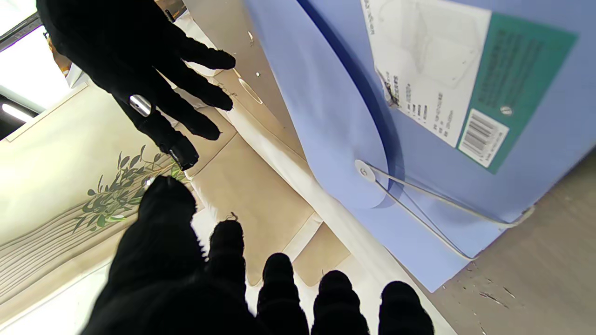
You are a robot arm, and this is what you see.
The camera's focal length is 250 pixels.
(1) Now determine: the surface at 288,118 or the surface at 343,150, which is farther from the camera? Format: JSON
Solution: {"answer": "surface at 288,118"}
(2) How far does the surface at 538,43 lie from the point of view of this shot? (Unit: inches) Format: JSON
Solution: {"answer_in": 2.9}
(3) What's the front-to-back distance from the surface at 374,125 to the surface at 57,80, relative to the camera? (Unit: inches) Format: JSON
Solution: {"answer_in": 112.6}
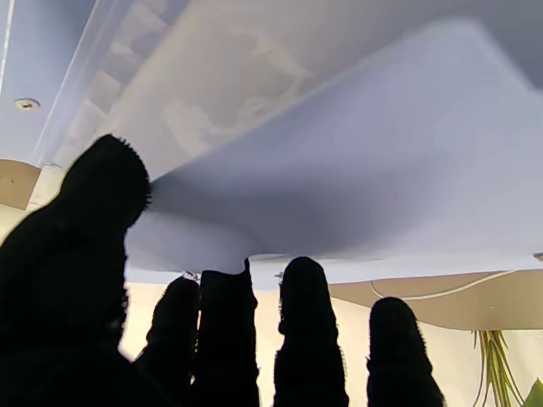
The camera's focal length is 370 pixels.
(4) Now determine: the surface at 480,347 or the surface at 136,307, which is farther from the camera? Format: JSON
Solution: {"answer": "surface at 480,347"}
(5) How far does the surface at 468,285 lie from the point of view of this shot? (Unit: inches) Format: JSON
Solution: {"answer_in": 14.7}
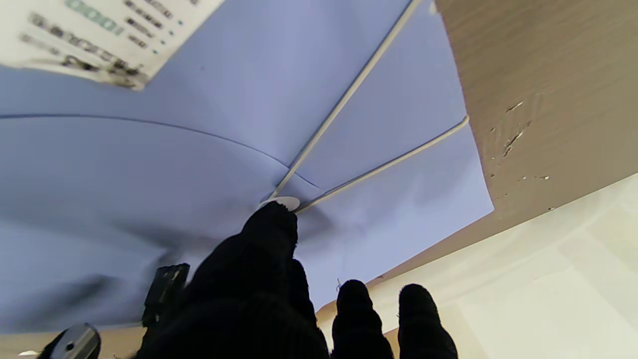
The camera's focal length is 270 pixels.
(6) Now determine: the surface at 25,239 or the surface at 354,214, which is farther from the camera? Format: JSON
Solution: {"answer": "surface at 354,214"}
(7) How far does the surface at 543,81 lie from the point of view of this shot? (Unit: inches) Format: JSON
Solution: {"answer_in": 5.8}
